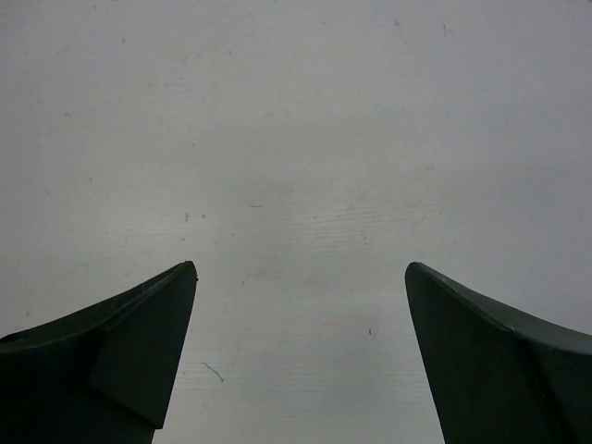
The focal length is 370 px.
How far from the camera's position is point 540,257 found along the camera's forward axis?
0.953 feet

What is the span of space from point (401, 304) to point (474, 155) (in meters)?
0.139

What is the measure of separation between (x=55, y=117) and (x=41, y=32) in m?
0.090

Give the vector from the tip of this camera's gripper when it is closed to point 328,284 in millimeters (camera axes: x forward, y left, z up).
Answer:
(154, -23, -29)

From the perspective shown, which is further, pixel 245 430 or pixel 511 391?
pixel 245 430

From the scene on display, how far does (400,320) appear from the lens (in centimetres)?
29.5

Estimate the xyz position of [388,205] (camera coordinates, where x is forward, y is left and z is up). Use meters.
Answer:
(0.306, -0.072, 0.019)

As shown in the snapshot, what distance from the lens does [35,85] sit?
349mm

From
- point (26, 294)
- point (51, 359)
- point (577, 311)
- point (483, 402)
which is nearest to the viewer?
point (51, 359)

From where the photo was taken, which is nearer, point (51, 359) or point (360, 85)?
point (51, 359)

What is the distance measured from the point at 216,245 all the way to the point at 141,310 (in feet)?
0.716

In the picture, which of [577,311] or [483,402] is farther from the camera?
[577,311]

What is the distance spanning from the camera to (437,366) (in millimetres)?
115

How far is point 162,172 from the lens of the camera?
0.328 metres

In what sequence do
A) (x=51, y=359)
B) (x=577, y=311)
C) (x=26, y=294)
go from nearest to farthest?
(x=51, y=359), (x=577, y=311), (x=26, y=294)

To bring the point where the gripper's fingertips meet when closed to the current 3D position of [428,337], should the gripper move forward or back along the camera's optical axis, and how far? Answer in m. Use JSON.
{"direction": "back", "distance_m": 0.026}

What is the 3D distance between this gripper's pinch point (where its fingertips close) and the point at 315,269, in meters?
0.158

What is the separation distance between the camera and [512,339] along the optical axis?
0.243 feet

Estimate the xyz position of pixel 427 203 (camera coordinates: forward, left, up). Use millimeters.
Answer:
(303, -104, 20)

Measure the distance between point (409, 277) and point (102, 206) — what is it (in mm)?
293

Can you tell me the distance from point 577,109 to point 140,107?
1.258 feet

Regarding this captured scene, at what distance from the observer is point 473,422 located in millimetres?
92

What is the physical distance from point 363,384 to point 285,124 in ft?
0.752

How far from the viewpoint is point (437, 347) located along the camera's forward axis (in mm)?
115

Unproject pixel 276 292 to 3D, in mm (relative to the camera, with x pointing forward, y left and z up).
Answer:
(307, 23, -55)

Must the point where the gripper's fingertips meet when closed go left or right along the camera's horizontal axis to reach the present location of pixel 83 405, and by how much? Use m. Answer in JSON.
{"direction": "left", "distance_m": 0.044}

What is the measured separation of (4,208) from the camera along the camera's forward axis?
33.8 cm
